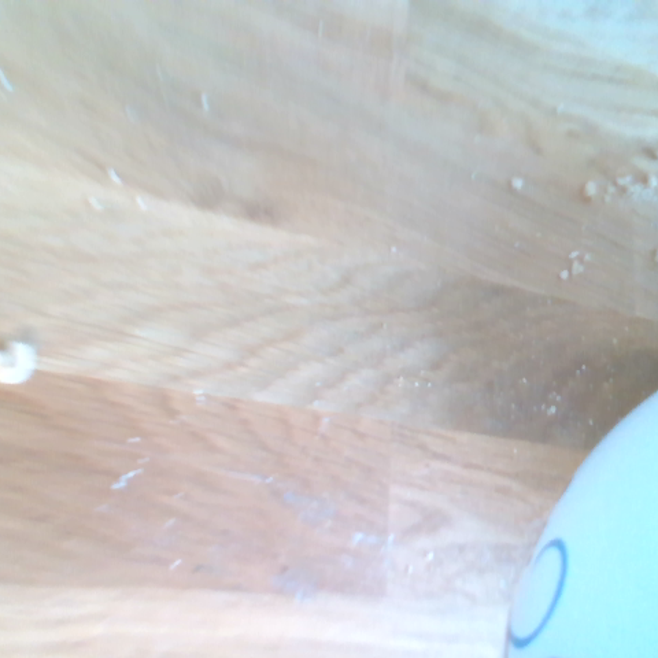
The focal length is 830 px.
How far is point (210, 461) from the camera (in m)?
0.21
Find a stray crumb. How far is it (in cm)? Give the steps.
Pixel: (8, 361)
Endpoints: (6, 340), (15, 385)
Span in the image = sqrt((15 - 6)^2 + (385 - 340)^2) = 46 px
Real span ≈ 1.0 cm
Depth = focal length * real span / span in the image = 830 * 1.0 / 46 = 18.0 cm
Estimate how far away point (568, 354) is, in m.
0.27
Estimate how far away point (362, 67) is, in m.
0.25
